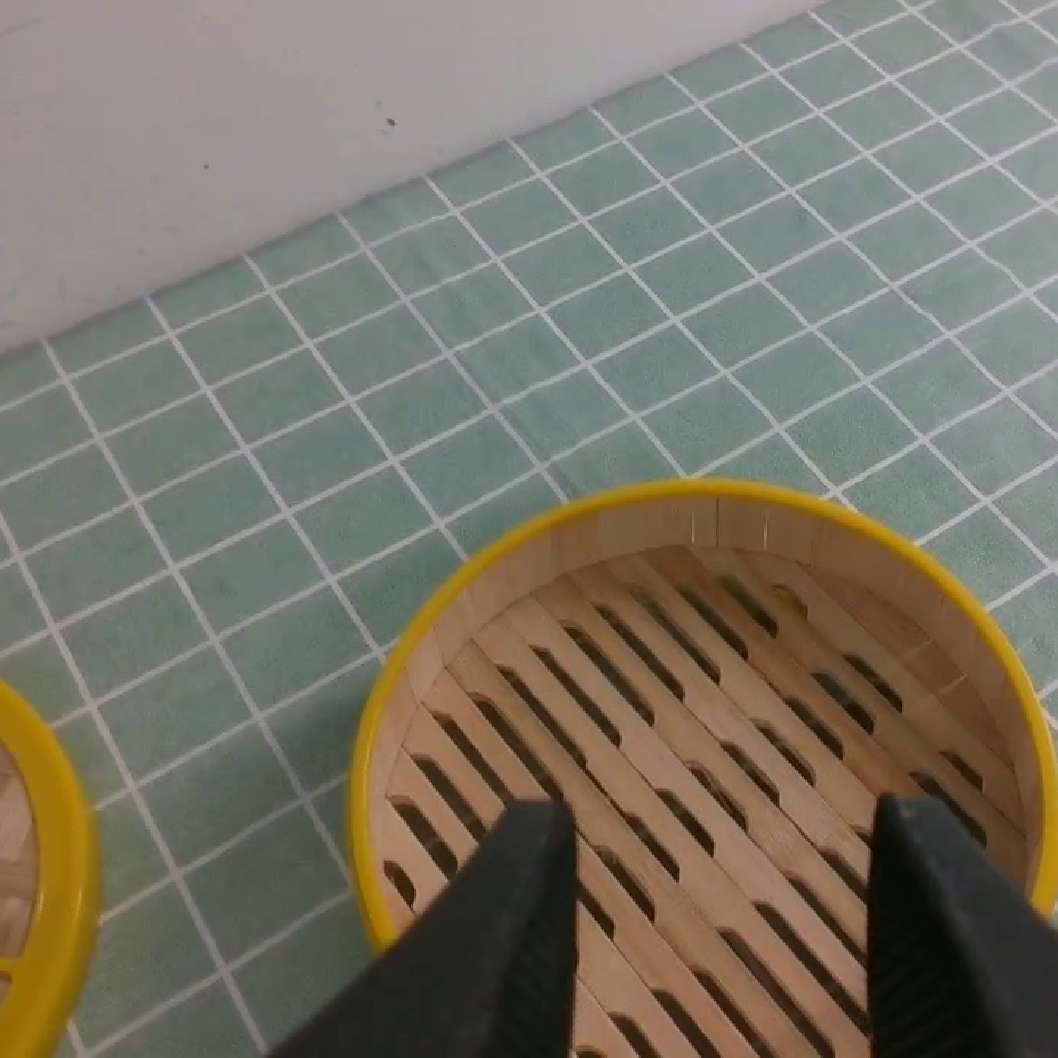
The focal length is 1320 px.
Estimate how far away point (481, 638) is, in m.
0.484
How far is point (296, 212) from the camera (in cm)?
64.0
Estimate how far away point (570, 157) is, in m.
0.676
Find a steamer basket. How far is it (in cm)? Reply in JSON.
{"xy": [703, 663], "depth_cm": 48.6}
